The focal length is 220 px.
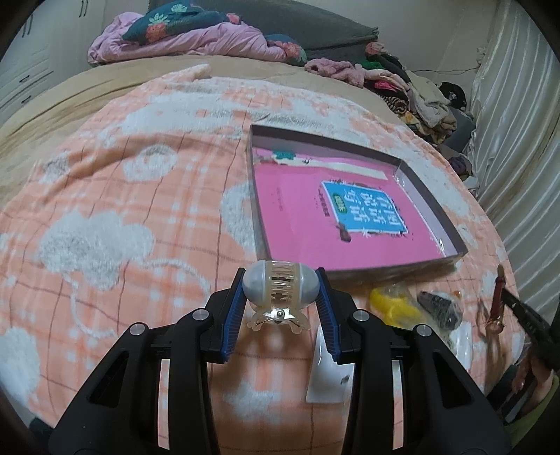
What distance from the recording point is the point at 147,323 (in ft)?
0.405

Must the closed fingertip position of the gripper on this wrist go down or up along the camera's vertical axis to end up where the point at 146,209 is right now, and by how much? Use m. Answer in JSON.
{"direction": "up", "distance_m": 0.049}

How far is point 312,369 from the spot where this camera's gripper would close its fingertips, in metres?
0.077

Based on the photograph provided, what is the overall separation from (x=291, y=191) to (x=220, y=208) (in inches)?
3.47

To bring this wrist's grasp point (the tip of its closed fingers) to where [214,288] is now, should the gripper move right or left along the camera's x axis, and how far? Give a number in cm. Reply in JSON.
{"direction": "left", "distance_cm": 5.0}

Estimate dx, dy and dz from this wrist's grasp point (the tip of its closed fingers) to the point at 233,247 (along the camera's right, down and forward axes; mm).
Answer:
(-41, -13, 59)

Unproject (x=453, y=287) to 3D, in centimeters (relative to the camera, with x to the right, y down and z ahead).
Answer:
(25.4, 9.4, 22.9)

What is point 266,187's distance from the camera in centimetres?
25.1

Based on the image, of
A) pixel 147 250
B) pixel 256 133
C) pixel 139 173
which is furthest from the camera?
pixel 256 133

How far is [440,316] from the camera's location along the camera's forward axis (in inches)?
6.24

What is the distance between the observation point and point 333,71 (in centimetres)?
114.0

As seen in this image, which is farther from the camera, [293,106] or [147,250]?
[293,106]

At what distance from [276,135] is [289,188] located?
97mm

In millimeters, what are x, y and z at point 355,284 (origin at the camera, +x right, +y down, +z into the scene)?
(69, 56, 183)

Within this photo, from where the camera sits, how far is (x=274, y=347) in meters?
0.143

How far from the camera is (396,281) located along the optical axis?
0.210 meters

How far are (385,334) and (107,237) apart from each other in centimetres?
21.6

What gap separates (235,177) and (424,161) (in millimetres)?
595

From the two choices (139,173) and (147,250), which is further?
(139,173)

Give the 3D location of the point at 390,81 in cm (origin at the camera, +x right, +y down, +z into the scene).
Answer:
(83.1, -106.6, 120.0)

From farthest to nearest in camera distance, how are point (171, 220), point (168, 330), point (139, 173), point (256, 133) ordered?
point (256, 133) → point (139, 173) → point (171, 220) → point (168, 330)

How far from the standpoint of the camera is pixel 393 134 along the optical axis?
2.006ft

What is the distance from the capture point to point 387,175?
0.376 m

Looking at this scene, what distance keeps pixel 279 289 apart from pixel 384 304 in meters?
0.110

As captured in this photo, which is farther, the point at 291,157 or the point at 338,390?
the point at 291,157

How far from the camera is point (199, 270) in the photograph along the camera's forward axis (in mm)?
163

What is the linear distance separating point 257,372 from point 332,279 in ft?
0.303
